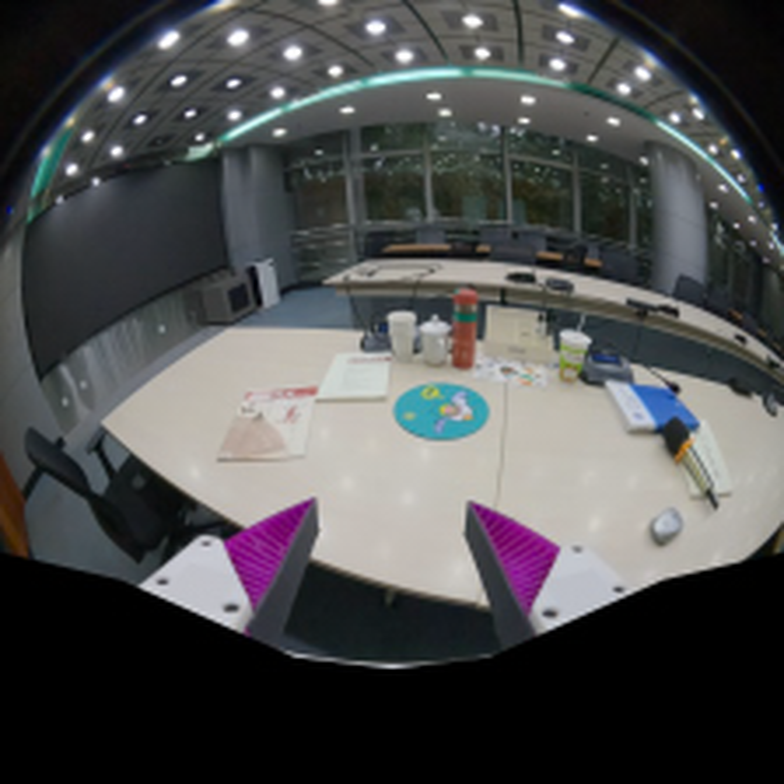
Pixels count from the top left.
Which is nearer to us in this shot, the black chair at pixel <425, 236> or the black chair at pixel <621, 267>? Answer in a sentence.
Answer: Between the black chair at pixel <425, 236> and the black chair at pixel <621, 267>, the one that comes first in depth is the black chair at pixel <621, 267>.
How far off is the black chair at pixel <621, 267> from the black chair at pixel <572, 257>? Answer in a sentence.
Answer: distance from the black chair at pixel <572, 257> to the black chair at pixel <621, 267> is roughly 596 millimetres
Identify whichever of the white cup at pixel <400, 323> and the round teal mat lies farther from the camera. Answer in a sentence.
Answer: Of the white cup at pixel <400, 323> and the round teal mat, the one sitting further away is the white cup.
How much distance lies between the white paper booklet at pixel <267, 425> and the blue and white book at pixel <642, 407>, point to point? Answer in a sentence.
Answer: The distance of the white paper booklet at pixel <267, 425> from the blue and white book at pixel <642, 407> is about 957 millimetres.
